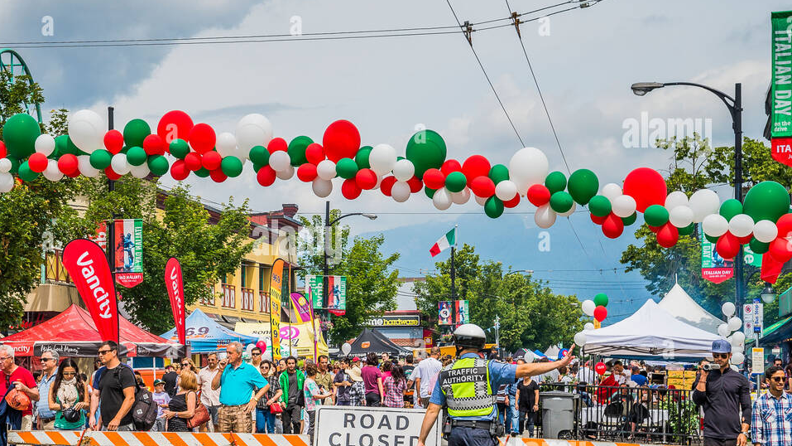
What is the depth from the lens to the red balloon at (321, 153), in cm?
1128.9
